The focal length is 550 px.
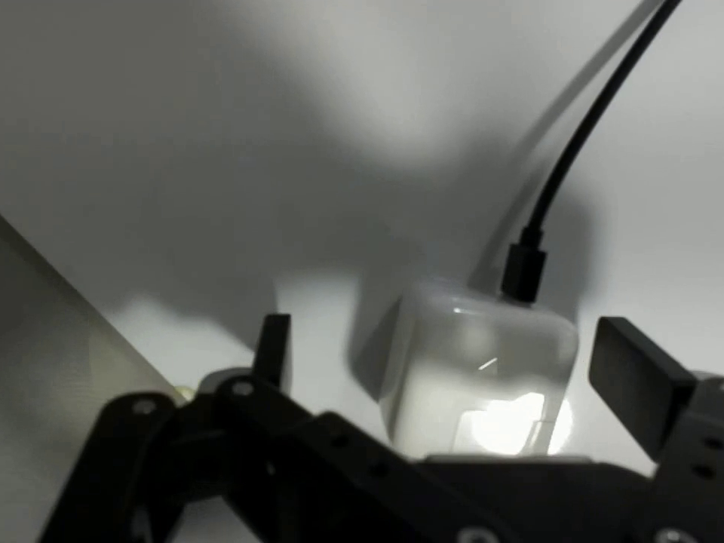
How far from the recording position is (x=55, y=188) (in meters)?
0.156

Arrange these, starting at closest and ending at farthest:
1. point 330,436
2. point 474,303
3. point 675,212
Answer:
point 330,436
point 474,303
point 675,212

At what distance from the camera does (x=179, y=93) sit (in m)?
0.153

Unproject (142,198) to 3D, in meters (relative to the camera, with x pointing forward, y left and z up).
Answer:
(0.159, 0.064, 0.021)

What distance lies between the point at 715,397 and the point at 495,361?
0.048 m

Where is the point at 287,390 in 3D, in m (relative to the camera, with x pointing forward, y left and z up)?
(0.138, 0.019, -0.030)

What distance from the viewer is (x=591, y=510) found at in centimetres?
8.6

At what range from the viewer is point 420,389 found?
5.81 inches

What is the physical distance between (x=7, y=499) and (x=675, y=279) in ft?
0.748

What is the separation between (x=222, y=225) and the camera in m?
0.162

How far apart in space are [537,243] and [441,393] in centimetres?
4.9

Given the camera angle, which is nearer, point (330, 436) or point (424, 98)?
point (330, 436)

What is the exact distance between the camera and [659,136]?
0.166 metres

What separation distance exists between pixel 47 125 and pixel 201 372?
0.275 ft

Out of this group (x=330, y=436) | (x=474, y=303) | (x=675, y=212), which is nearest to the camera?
(x=330, y=436)

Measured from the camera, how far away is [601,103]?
0.157 m

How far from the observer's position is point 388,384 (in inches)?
6.46

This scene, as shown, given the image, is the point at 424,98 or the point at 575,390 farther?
the point at 575,390

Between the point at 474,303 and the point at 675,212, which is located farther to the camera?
the point at 675,212

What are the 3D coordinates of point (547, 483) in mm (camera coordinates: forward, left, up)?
(92, -30, -35)

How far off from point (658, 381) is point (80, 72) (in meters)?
0.168

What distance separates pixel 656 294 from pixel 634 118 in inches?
2.15

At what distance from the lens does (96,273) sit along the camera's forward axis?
0.531ft
